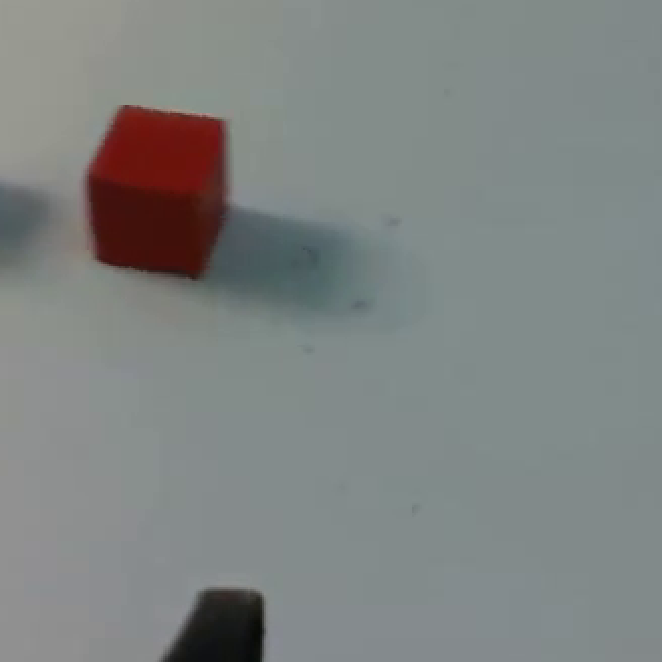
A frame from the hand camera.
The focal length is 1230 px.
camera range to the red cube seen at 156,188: 50.6 centimeters.
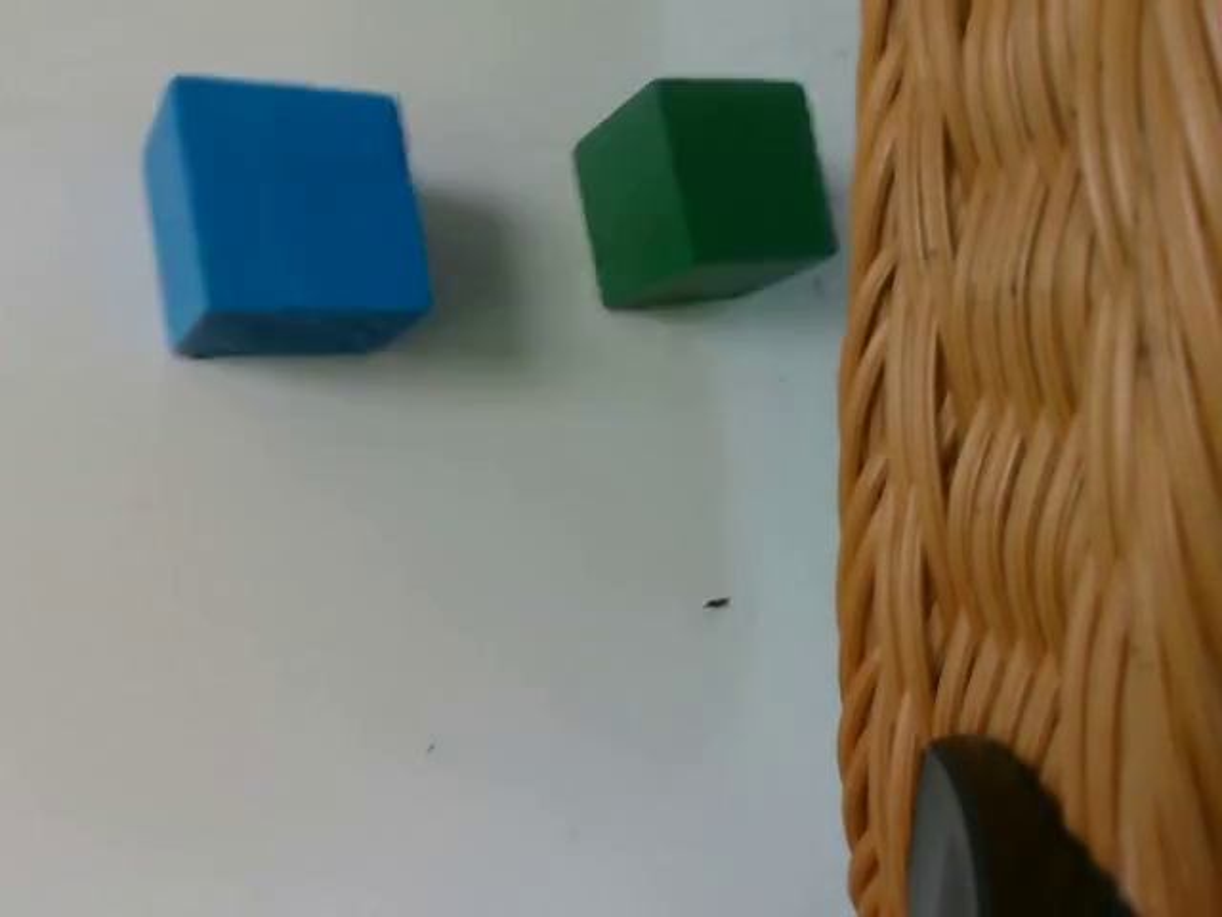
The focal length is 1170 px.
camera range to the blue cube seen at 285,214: 26.3 centimeters.
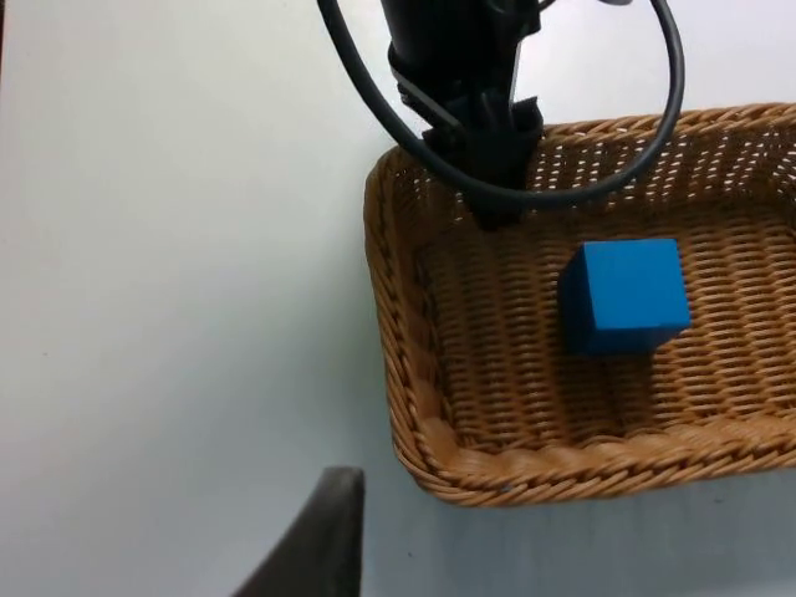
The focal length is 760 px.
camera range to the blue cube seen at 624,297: 39.3 centimeters.
